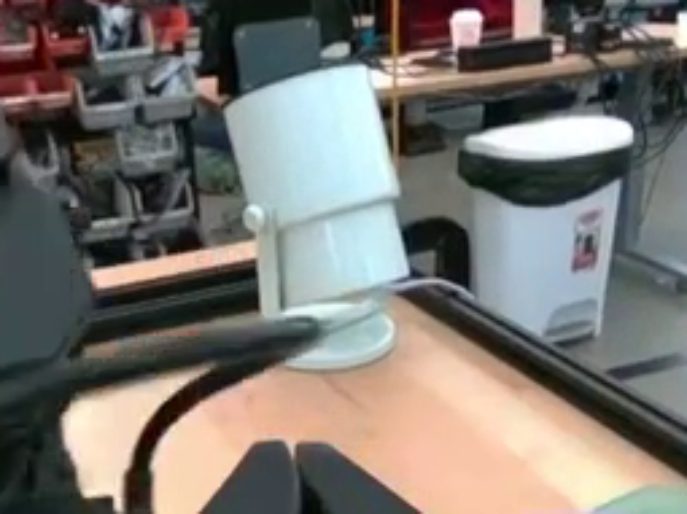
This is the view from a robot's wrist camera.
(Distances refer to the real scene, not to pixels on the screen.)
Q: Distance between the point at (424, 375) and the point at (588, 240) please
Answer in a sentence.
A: The estimated distance from the point at (588, 240) to the point at (424, 375) is 185.9 centimeters.
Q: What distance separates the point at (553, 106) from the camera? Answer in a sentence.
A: The distance from the camera to the point at (553, 106) comes out to 303.2 centimeters.
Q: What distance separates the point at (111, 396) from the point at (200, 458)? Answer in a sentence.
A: Going straight from the point at (111, 396) to the point at (200, 458) covers 11.1 centimeters.
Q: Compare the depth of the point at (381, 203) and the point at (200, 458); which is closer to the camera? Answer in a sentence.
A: For the point at (381, 203) versus the point at (200, 458), closer to the camera is the point at (200, 458).
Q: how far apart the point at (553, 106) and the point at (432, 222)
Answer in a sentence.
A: Measured in 3D, the distance from the point at (553, 106) to the point at (432, 222) is 237.4 centimeters.
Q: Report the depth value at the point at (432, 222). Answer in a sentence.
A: The point at (432, 222) has a depth from the camera of 78.0 centimeters.
